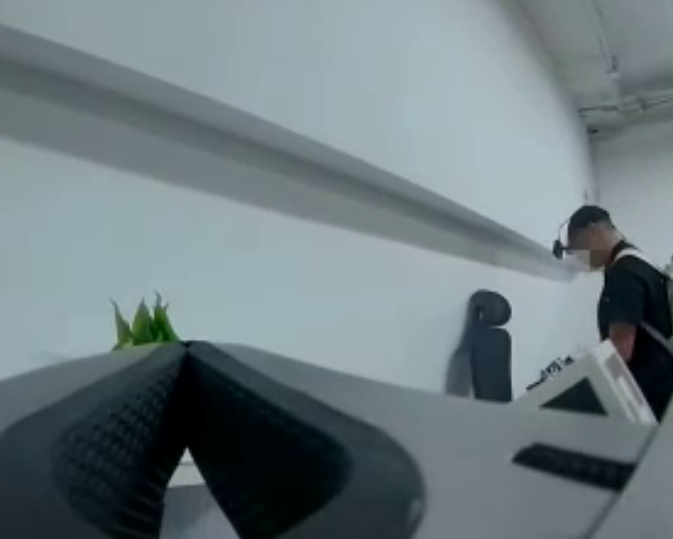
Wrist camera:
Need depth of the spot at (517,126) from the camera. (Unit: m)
Maybe 1.871 metres.
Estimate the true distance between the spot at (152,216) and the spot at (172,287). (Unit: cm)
They're about 15.8 centimetres apart.
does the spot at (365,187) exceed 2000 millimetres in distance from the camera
no
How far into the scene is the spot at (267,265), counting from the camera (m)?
It's about 0.917 metres away.
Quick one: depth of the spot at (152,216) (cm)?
67.9 centimetres from the camera.
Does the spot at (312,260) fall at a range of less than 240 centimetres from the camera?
yes
